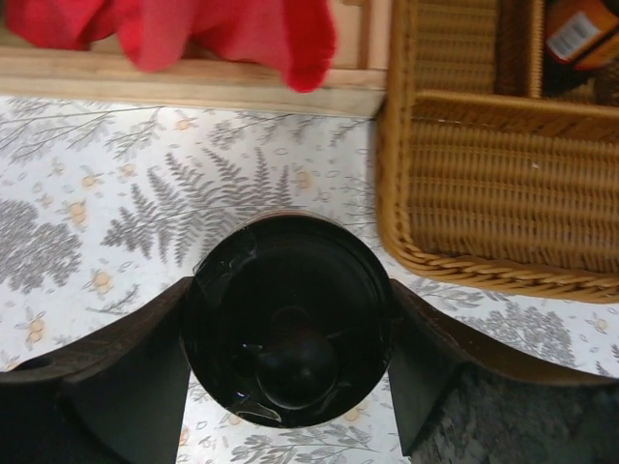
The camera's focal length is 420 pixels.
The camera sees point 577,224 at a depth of 34.2 cm.
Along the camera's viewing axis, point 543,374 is 6.6 cm out.
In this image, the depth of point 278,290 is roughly 11.5 cm.
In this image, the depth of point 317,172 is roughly 34.1 cm.
